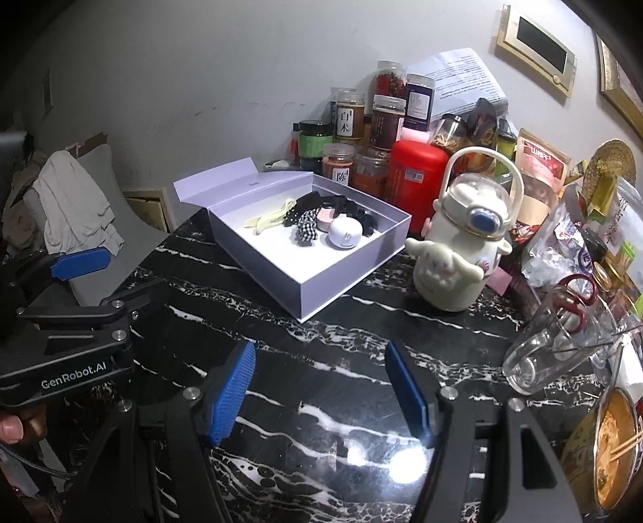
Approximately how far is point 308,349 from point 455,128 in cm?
44.2

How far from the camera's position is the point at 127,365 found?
79mm

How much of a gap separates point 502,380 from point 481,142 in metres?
0.318

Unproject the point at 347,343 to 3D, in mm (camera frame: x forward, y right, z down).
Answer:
(257, 30, 70)

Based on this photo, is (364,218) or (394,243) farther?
(364,218)

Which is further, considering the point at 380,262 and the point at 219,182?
the point at 219,182

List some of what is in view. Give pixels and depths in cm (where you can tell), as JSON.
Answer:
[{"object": "open lilac box", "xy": [338, 286], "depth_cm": 29.4}, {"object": "white round case", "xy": [345, 234], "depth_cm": 34.5}, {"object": "cream character bottle", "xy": [462, 250], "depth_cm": 22.0}, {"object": "noodle bowl", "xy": [613, 443]}, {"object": "cream hair clip", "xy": [267, 219], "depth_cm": 39.2}]

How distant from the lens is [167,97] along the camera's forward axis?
0.543 metres

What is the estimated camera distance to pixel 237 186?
1.489ft

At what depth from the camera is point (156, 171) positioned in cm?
74.9

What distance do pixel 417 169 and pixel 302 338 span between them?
29.7 centimetres

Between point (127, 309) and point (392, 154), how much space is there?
407 mm

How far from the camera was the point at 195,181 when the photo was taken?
514 mm

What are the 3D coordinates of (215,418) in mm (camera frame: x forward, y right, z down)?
(67, -34, 46)

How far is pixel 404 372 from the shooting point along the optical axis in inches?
3.64

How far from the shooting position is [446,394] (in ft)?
0.238

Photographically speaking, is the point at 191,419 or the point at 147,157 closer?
the point at 191,419

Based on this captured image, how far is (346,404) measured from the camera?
0.207 metres
